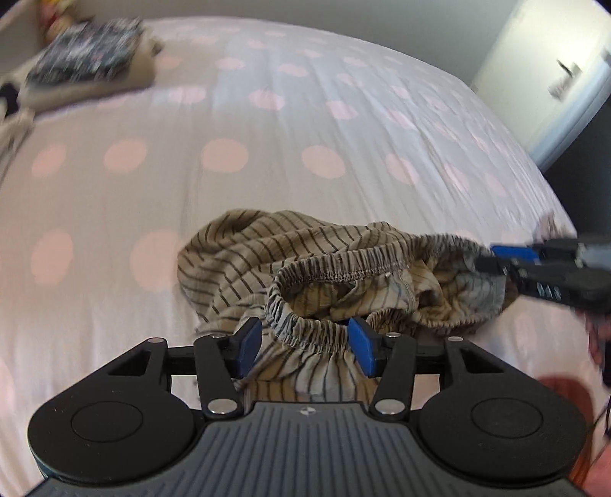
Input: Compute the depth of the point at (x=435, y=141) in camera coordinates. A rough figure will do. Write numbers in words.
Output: Fifty-six centimetres
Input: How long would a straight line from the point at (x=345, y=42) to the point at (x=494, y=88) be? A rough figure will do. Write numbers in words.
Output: One hundred sixty-seven centimetres
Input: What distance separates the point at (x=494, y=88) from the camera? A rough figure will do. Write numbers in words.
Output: One hundred sixty-two centimetres
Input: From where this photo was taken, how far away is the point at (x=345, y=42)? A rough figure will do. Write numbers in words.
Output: Eighty-three centimetres
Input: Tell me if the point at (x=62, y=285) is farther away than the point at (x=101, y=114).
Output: Nope
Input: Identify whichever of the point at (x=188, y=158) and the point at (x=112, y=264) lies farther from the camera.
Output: The point at (x=188, y=158)
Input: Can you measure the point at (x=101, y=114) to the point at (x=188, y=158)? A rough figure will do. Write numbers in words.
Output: Twenty-two centimetres
